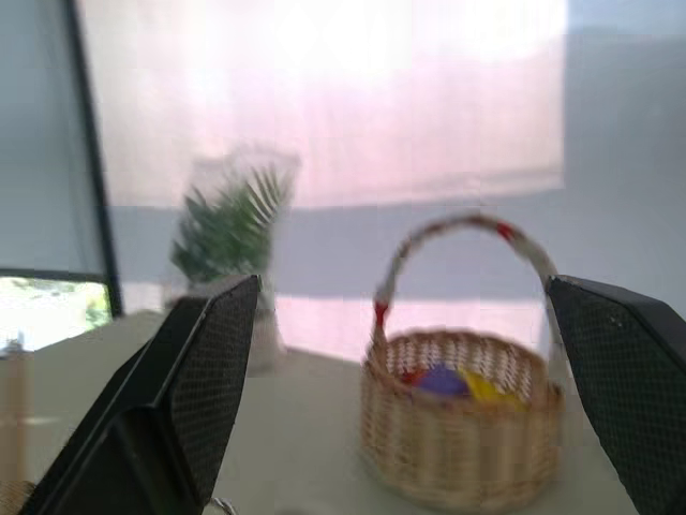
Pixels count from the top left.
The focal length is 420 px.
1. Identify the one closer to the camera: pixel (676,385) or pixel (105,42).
pixel (676,385)
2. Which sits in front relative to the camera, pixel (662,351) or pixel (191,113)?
pixel (662,351)
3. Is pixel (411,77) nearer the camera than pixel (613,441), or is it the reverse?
pixel (613,441)
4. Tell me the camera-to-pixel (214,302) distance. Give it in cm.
~7.8 cm
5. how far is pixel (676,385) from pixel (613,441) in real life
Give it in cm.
~2.0 cm
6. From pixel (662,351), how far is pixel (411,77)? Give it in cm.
~66.3 cm
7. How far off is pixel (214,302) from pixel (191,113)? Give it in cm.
~87.3 cm
